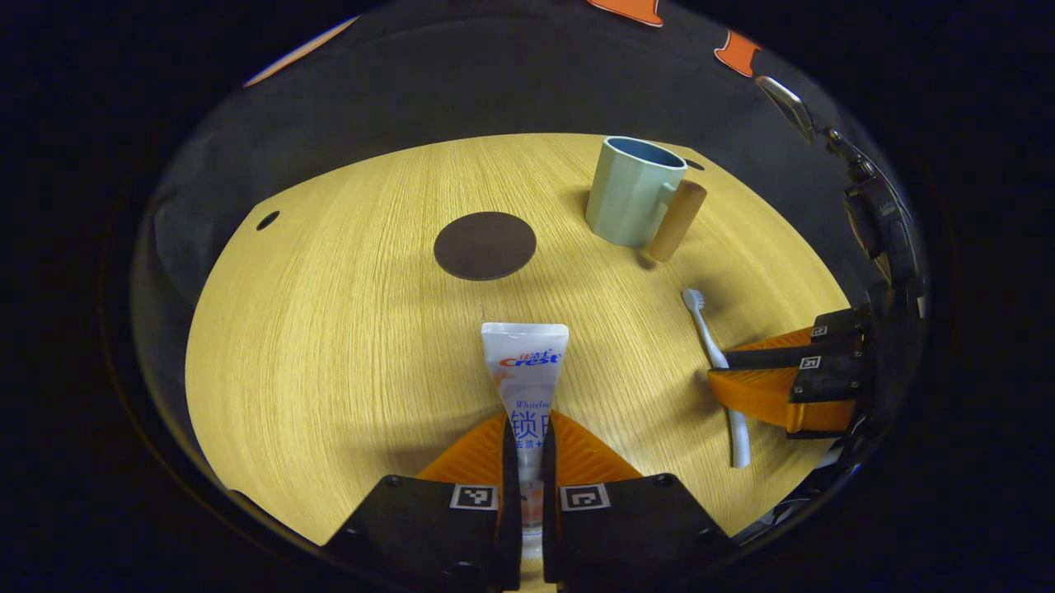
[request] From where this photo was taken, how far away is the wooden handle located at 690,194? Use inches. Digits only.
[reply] 6.0
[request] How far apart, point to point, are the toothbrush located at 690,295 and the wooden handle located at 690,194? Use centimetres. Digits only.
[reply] 11.0
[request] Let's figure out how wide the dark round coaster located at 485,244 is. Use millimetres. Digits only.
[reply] 100
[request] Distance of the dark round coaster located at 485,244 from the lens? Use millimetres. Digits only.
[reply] 249
